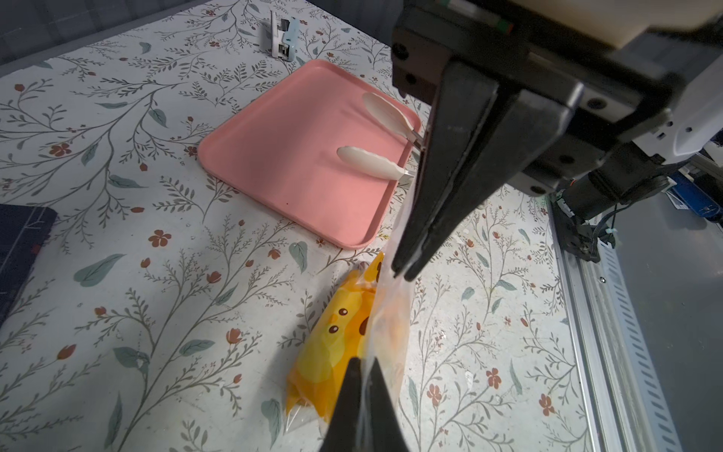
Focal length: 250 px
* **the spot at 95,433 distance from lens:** 160mm
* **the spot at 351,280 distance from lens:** 242mm
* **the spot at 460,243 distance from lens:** 343mm
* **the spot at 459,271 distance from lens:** 319mm
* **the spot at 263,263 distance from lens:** 247mm
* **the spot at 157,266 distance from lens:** 217mm
